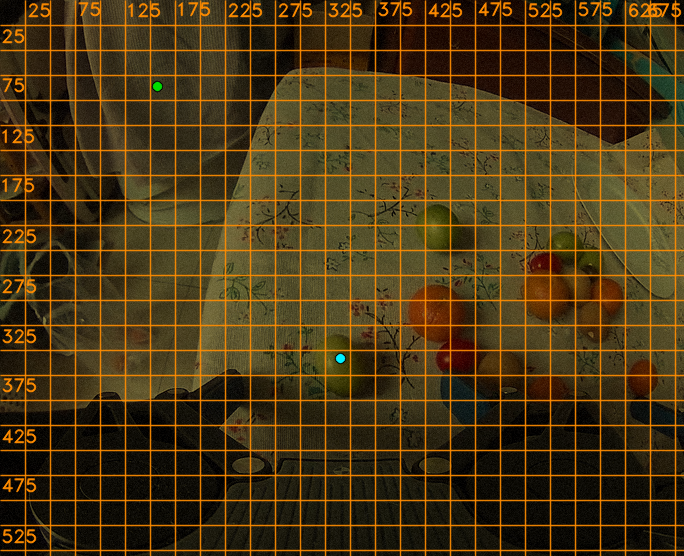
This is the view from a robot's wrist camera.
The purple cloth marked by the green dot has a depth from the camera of 0.337 meters.
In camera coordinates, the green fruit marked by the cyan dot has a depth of 0.147 meters.
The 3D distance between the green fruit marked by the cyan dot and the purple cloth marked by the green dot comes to 0.474 meters.
